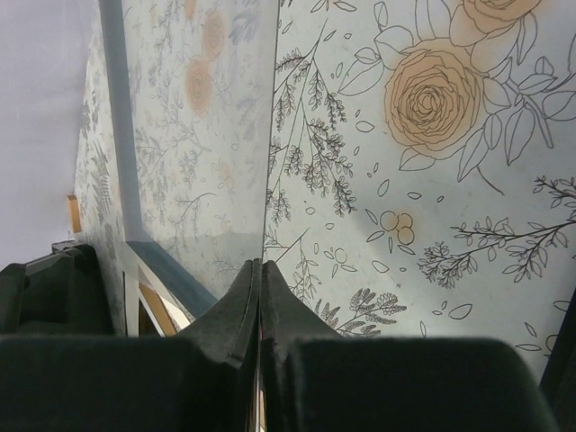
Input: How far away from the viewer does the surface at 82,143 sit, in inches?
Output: ~23.9 inches
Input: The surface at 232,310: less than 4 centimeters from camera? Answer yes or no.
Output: No
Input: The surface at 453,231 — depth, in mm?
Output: ~149 millimeters
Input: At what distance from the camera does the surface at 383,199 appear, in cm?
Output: ~17.0 centimeters
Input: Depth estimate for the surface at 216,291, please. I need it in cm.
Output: ~32.0 centimeters
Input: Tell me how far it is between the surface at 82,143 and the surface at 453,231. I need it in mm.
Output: ~618 millimeters
